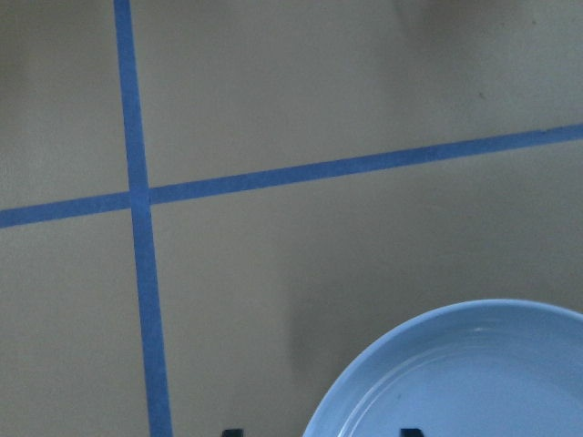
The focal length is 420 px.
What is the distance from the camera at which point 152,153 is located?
226 mm

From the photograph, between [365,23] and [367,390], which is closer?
[367,390]

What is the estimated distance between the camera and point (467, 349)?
207 millimetres

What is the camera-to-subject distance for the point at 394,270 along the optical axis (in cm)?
22.0

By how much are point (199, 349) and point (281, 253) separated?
61mm

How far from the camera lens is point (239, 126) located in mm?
233

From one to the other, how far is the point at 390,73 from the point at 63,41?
189 millimetres

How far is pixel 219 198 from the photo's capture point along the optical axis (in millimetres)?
222

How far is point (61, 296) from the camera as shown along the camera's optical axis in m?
0.206

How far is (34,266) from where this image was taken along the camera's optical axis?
209 millimetres

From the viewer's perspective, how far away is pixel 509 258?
0.225m

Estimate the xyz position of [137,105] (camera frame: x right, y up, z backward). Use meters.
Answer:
(-0.085, 0.064, -0.232)

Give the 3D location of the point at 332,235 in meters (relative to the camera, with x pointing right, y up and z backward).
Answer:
(0.021, -0.008, -0.221)

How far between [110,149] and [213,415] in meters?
0.145

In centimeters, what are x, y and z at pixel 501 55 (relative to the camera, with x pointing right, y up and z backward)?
(12.7, 10.0, -25.6)

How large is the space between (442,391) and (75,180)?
212 millimetres

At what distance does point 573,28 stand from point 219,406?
303 millimetres

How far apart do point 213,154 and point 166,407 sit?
0.419ft

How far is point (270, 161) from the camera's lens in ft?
0.750

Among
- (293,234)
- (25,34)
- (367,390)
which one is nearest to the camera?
(367,390)

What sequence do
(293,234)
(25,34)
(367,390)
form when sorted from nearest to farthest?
(367,390) → (293,234) → (25,34)

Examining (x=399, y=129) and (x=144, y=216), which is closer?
(x=144, y=216)

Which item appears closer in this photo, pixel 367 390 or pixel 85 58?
pixel 367 390
